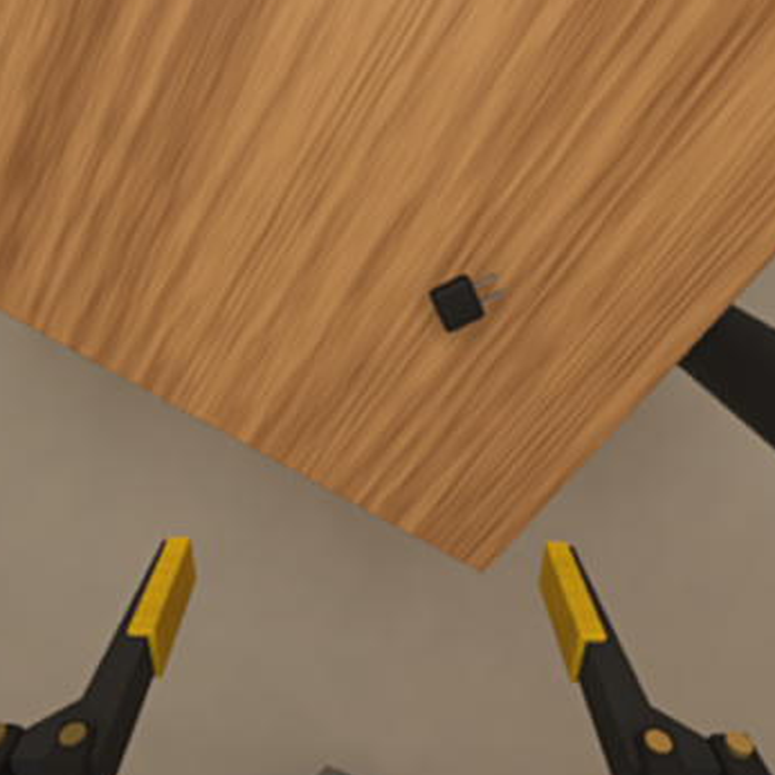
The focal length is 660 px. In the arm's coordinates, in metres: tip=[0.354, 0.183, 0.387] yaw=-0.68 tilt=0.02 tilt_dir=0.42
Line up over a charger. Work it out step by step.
Charger: pixel (459, 302)
Going straight down, the gripper lands at: (366, 281)
Error right in the image ≈ 0.063 m
Error up in the image ≈ -0.010 m
Image right, in the arm's axes = (cos(yaw), sin(yaw)) = (cos(-0.68), sin(-0.68)) = (0.778, -0.629)
Image up, in the arm's axes = (-sin(yaw), cos(yaw)) = (0.629, 0.778)
Move = error right · image right + error up · image up = 0.063 · (0.778, -0.629) + (-0.010) · (0.629, 0.778) = (0.043, -0.047) m
Goal = tip + move = (0.354, 0.183) + (0.043, -0.047) = (0.397, 0.136) m
Distance to move = √(0.043² + (-0.047)²) = 0.064 m
Lined up before moving (within 0.02 m)? 0.064 ≥ 0.02, so no
